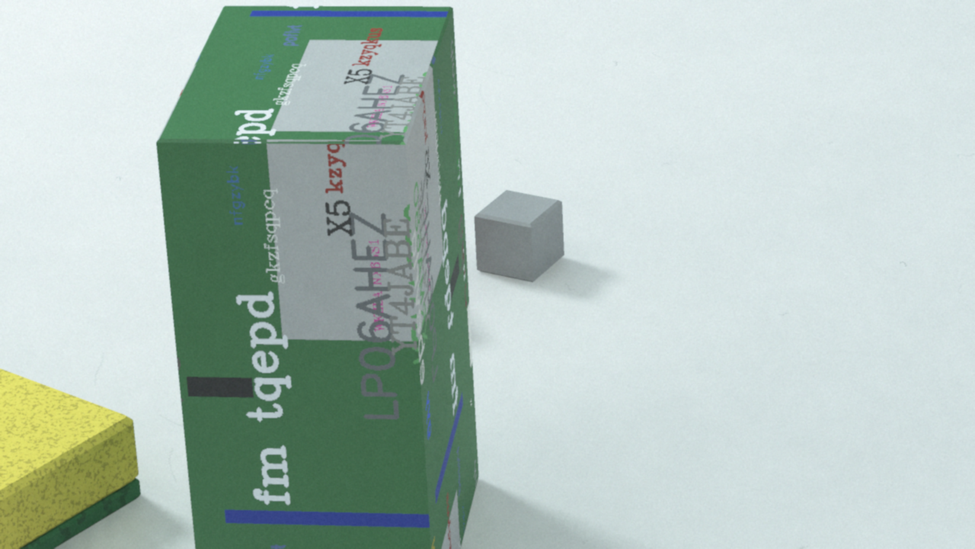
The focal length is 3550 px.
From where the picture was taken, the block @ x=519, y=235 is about 1187 millimetres away.
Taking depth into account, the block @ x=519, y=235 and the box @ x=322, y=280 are 247 millimetres apart.
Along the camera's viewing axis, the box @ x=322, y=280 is 947 millimetres out.
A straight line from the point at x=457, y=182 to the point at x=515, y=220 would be 166 millimetres long.
